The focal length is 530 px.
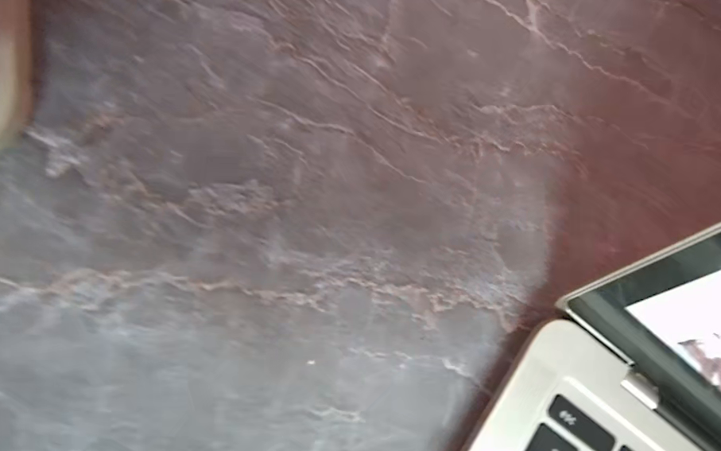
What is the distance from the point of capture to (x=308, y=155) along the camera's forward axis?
16.0cm

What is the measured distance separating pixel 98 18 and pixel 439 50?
0.09 m

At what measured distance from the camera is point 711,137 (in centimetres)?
17.7

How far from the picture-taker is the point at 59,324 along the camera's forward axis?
0.15 meters

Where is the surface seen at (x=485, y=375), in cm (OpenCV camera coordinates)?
(3.9, 4.3, 16.1)

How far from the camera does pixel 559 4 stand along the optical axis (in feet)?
0.56

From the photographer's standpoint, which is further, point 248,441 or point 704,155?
point 704,155

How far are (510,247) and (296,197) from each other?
6.6 cm

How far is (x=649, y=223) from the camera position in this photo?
172 mm

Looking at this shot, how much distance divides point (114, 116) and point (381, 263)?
3.00 inches

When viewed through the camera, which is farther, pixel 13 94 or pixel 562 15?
pixel 562 15

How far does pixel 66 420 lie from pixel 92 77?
0.08 meters

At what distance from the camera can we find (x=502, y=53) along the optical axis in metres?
0.17

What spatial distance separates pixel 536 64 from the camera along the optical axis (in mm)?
170

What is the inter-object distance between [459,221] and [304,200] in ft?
0.15

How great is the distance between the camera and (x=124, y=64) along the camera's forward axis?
0.512 ft

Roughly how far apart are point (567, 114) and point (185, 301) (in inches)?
4.94

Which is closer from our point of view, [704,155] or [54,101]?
[54,101]

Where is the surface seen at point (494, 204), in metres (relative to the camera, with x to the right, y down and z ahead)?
(0.043, -0.006, 0.165)

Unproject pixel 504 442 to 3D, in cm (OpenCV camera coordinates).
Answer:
(4.3, 6.0, 15.3)

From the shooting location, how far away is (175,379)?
15.2cm
